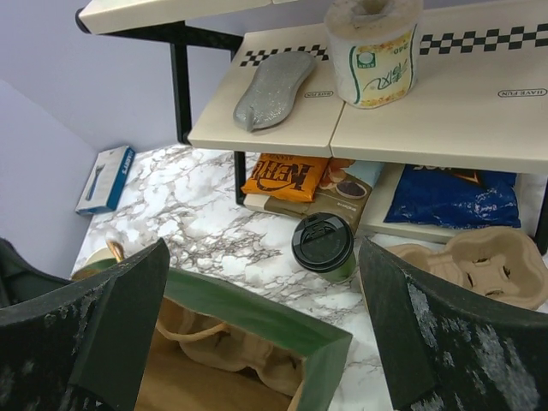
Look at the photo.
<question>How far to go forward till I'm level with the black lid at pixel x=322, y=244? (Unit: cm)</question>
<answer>18.2</answer>
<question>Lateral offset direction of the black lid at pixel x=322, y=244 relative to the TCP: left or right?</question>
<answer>right</answer>
